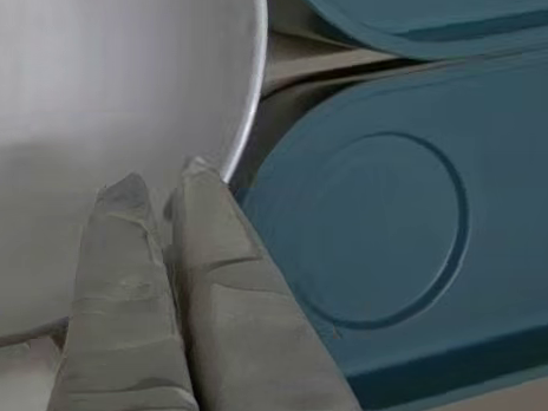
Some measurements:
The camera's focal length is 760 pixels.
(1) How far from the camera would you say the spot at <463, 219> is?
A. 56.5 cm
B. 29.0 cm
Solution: B
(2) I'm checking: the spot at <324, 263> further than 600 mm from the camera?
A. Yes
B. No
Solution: B
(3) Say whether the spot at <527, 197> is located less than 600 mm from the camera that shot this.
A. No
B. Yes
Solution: B
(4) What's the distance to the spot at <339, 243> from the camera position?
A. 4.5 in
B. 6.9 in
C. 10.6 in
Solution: C
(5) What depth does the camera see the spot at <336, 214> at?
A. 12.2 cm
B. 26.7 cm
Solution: B
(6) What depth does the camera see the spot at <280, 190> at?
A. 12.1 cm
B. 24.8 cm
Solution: B
